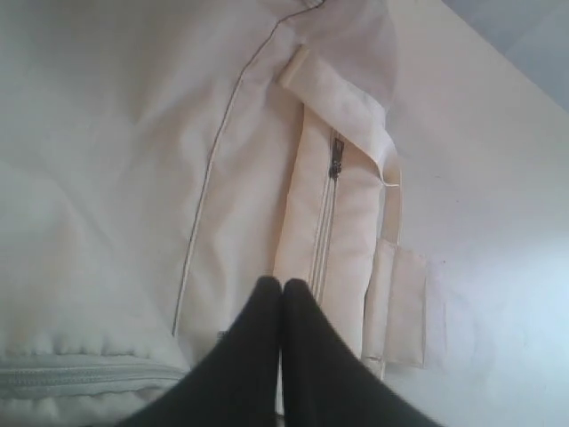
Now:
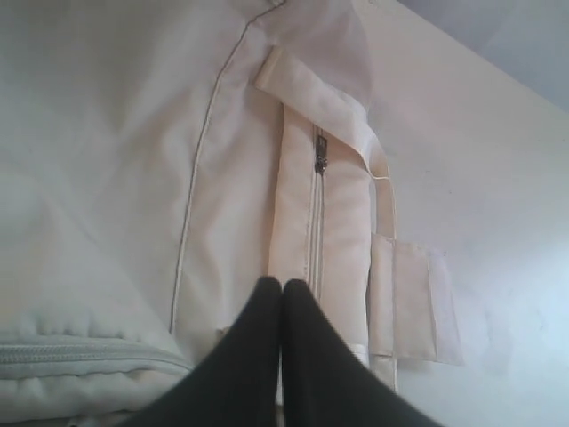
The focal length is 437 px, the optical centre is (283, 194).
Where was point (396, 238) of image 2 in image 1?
[398, 244]
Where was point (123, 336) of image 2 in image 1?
[133, 352]
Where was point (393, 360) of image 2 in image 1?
[381, 363]
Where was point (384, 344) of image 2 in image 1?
[375, 348]
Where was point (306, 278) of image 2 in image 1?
[308, 282]
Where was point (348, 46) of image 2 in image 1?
[377, 52]
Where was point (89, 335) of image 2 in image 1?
[102, 354]
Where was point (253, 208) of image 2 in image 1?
[264, 211]
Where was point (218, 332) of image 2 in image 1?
[219, 333]
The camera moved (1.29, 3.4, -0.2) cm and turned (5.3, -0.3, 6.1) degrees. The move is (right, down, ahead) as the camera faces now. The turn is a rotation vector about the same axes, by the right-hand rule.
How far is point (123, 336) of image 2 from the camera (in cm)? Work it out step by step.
In image 1: (133, 352)
Lens distortion: small
Corrected for the turn = (133, 352) rotated by (-5.3, 0.3, -6.1) degrees = (150, 415)
Parallax in y = 415 - 336 = 79 px
Pixels from centre = 415 - 194 = 221 px
Depth = (focal length · move down - pixels from centre · move ahead) / parallax = (437 · 3.4 - 221 · (-0.2)) / 79 = (1485.8 - (-44.2)) / 79 = 1530 / 79 = 19.4 cm
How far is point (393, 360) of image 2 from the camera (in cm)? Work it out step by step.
In image 1: (381, 363)
Lens distortion: small
Corrected for the turn = (381, 363) rotated by (-5.3, 0.3, -6.1) degrees = (408, 399)
Parallax in y = 399 - 360 = 39 px
Pixels from centre = 399 - 194 = 205 px
Depth = (focal length · move down - pixels from centre · move ahead) / parallax = (437 · 3.4 - 205 · (-0.2)) / 39 = (1485.8 - (-41)) / 39 = 1526.8 / 39 = 39.1 cm
